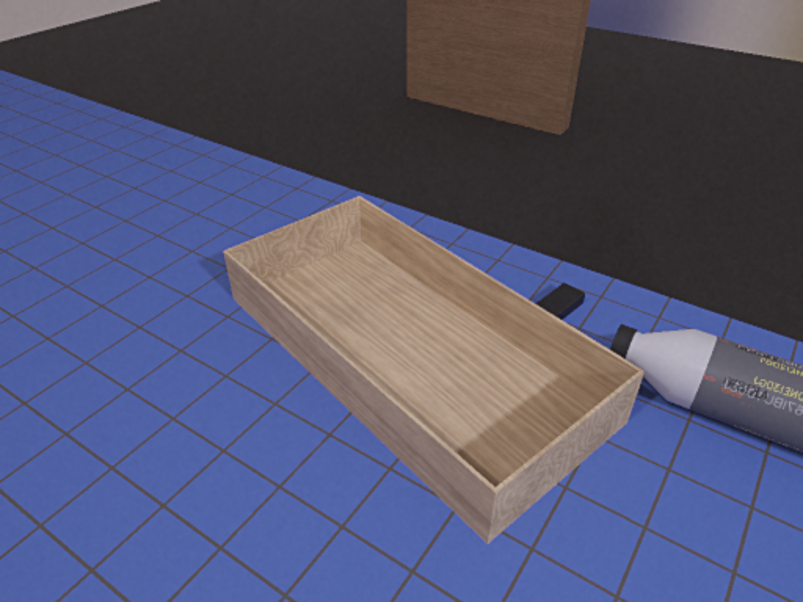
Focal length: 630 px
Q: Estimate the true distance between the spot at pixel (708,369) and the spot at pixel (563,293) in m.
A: 0.16
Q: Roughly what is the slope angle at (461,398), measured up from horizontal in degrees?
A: 0
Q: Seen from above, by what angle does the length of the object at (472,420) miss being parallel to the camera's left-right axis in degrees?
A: 50
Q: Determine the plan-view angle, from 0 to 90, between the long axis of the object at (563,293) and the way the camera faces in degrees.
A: 45
